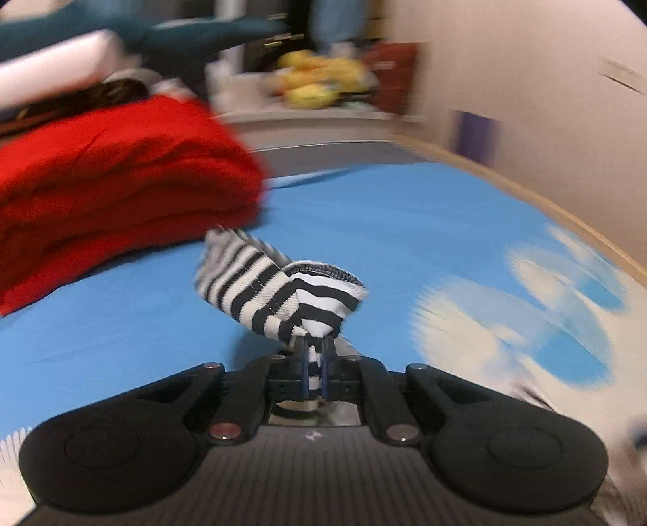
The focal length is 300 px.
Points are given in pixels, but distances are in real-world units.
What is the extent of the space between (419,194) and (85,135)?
77.6cm

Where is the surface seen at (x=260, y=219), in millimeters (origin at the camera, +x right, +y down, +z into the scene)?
(-113, -101, 602)

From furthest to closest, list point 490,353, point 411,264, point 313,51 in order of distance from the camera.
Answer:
point 313,51 → point 411,264 → point 490,353

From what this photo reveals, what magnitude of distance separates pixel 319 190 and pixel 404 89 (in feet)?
2.766

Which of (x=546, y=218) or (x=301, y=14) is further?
(x=301, y=14)

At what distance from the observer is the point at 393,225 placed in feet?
2.018

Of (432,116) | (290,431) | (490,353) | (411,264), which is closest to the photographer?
(290,431)

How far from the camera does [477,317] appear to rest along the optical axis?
15.79 inches

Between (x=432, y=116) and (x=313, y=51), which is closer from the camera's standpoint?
(x=432, y=116)

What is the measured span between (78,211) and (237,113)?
2.309 feet

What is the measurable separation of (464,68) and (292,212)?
128.1 centimetres

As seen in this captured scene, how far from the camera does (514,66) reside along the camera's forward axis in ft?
3.000

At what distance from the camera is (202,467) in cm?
4.6

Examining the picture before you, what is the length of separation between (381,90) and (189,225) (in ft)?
3.997

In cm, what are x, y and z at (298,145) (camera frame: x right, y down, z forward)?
(-6.5, -45.1, 103.3)

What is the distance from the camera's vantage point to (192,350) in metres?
0.327

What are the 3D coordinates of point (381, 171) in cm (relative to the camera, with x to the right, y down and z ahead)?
(20.9, -30.6, 90.3)

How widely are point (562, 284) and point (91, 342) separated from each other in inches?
33.21

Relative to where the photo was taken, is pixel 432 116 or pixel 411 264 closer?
pixel 411 264

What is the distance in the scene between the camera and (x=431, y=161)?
43.07 inches

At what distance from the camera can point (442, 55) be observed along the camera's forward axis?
1045 millimetres

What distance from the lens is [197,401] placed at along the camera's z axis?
7.1 cm

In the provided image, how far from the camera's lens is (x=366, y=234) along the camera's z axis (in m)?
0.576
